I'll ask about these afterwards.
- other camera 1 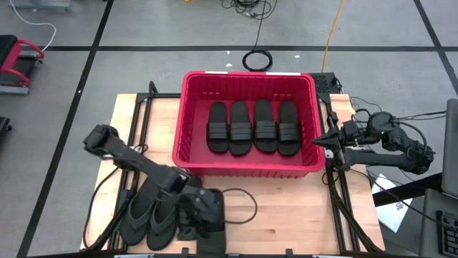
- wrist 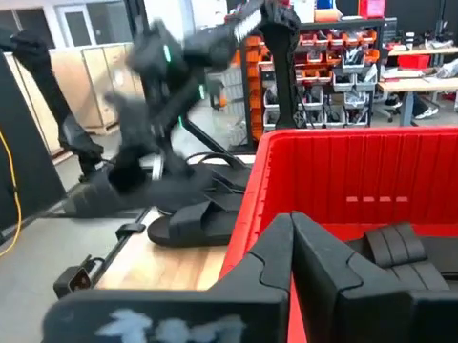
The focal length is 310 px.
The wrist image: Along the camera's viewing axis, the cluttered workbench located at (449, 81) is 2.10 metres out.
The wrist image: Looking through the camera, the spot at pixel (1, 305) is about 1.75 metres away.
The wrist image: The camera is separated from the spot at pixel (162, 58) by 0.44 metres.
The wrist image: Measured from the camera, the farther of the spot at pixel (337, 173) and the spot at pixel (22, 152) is the spot at pixel (22, 152).
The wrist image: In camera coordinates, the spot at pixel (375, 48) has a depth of 2.09 metres.
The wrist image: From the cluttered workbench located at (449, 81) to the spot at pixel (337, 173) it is 2.18 metres.
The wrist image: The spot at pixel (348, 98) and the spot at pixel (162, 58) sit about 2.12 metres from each other.
